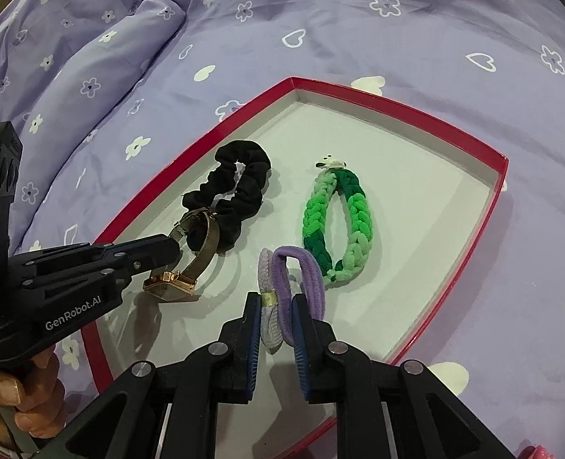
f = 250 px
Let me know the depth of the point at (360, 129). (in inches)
roughly 7.5 in
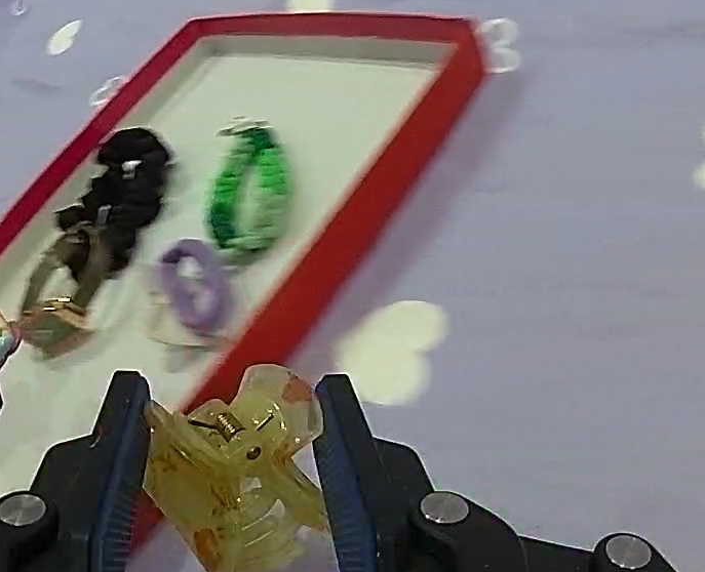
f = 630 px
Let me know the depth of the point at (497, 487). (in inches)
roughly 6.6 in
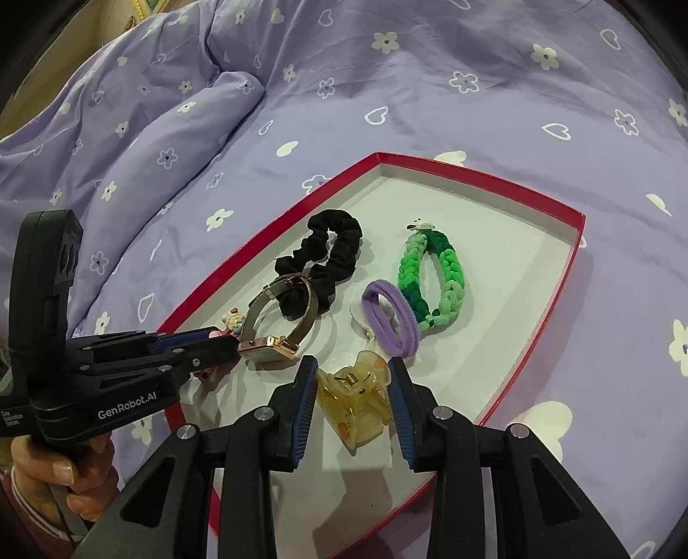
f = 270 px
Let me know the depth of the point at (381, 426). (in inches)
roughly 4.6 in
